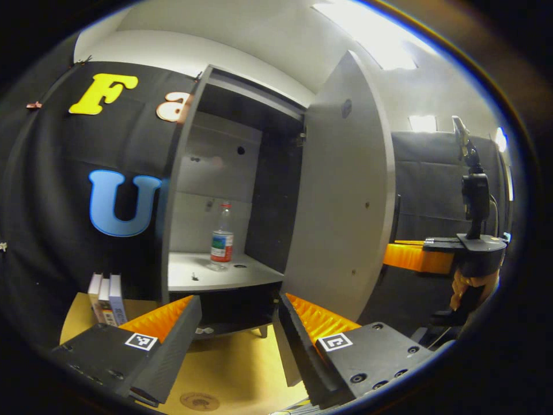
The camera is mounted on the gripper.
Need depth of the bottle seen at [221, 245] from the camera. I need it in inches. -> About 19.9 in.
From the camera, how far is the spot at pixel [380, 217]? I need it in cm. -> 34.3 cm or so.
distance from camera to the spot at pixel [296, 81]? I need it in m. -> Somewhere near 1.488 m.
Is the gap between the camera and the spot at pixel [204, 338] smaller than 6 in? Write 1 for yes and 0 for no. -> 0
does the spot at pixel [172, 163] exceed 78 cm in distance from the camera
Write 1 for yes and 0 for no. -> 0
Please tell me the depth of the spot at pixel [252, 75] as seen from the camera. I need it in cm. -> 119.2 cm or so.
